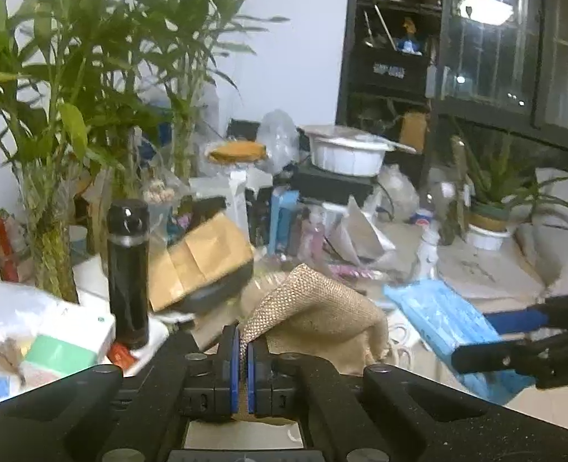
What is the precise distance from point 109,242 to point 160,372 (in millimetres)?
509

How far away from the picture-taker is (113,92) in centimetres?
66.3

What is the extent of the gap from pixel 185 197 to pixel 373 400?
87.8cm

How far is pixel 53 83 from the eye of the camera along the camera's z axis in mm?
474

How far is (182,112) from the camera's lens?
904 mm

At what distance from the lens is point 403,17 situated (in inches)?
56.22

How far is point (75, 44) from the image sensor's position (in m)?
0.49

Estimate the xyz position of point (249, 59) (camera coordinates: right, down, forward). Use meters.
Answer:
(-0.133, -0.710, 1.604)

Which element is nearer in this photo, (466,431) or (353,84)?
(466,431)

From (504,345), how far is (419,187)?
1.38 m

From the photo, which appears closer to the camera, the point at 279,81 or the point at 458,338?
the point at 458,338

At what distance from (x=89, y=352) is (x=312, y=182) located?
2.432 ft

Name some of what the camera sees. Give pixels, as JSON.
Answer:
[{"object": "tan burlap drawstring pouch", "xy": [319, 316]}]

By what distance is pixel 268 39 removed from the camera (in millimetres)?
1544

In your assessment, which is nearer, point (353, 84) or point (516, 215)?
point (353, 84)

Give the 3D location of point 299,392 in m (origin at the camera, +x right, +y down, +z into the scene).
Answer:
(0.004, 0.039, 0.094)

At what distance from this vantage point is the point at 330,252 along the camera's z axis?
1029 millimetres

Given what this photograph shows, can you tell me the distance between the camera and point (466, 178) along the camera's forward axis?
0.66 m
